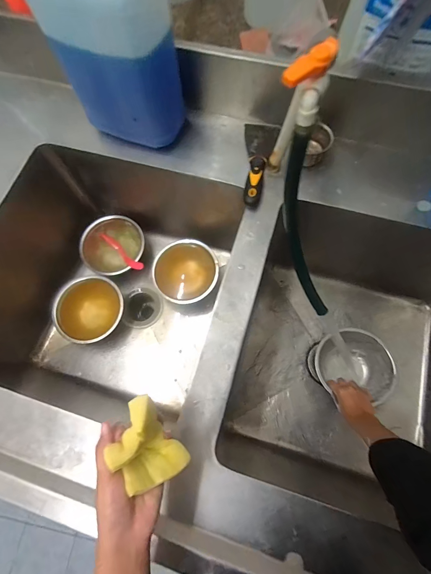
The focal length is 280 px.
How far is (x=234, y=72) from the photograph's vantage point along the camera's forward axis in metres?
0.531

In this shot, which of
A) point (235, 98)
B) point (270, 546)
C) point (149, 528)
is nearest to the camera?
point (149, 528)

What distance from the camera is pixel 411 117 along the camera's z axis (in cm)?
52.3

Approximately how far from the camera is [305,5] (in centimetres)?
58.9

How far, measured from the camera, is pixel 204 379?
16.75 inches

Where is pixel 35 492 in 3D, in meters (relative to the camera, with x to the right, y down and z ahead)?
(-0.242, 0.277, 0.378)

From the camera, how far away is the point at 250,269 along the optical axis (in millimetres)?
472

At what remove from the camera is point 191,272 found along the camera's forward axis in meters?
0.768

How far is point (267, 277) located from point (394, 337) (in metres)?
0.353

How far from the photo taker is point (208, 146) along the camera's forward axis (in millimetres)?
571

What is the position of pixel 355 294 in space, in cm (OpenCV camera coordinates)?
(37.7, 2.1, 75.8)

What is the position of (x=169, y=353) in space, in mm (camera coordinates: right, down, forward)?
(-121, 176, 744)

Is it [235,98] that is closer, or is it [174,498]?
[174,498]

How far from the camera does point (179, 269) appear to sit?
76.6 centimetres

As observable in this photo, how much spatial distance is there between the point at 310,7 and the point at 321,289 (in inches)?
24.60

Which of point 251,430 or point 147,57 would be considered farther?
point 251,430

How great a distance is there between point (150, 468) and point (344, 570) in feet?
0.997

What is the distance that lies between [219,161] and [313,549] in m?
0.639

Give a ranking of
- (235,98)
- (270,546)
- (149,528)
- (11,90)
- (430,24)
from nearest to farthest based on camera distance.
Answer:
(149,528) → (270,546) → (430,24) → (235,98) → (11,90)

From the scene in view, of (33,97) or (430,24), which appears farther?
(33,97)

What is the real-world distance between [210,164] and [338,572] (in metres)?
0.659

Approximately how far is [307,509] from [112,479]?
0.971 ft

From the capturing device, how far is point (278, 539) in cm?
35.7
